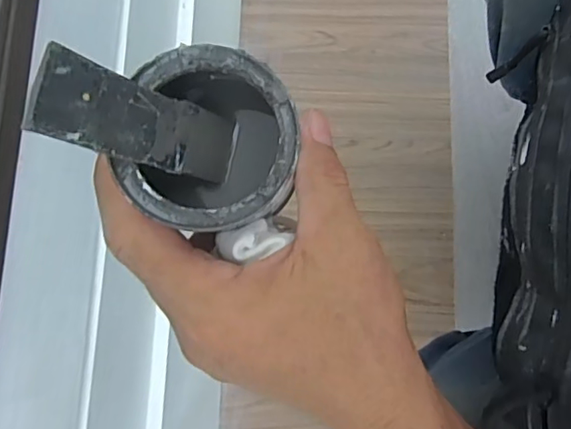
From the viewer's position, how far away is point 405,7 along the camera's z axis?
0.692 metres

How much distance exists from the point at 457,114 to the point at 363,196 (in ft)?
0.546

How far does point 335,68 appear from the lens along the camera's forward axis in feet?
2.295

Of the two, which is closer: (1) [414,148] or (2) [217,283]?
(2) [217,283]

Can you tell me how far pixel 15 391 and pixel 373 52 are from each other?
21.50 inches

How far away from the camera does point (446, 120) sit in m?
0.675

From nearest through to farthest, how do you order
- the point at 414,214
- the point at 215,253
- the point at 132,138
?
the point at 132,138 → the point at 215,253 → the point at 414,214

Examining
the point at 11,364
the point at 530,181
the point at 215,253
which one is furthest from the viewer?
the point at 11,364

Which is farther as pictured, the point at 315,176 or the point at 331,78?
the point at 331,78

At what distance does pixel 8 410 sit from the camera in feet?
1.111

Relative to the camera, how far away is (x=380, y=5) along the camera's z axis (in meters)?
0.699

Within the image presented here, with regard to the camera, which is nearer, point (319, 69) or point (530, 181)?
point (530, 181)

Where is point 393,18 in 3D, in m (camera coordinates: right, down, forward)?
(0.150, -0.270, 0.694)

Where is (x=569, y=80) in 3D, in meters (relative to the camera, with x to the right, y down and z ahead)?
(0.143, -0.067, 0.244)

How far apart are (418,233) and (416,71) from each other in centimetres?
21.8

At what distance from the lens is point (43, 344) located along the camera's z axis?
0.368 metres

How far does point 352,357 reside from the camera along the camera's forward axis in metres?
0.204

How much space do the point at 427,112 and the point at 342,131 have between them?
0.117 metres

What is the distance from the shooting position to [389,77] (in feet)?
2.259

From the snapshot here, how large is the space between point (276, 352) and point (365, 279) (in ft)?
0.136

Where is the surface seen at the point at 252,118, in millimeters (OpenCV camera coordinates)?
(-13, -43, 235)

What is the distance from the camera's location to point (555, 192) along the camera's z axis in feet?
0.774

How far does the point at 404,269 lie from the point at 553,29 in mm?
444
